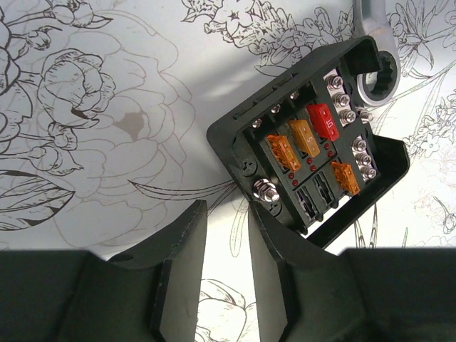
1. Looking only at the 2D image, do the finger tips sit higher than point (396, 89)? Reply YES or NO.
NO.
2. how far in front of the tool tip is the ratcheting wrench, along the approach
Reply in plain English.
Close to 0.073 metres.
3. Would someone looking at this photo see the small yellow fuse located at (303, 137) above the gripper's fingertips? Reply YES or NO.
YES.
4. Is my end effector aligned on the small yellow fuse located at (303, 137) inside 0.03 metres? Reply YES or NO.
NO
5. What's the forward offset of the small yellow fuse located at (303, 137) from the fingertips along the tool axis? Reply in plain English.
The small yellow fuse located at (303, 137) is 0.012 metres ahead.
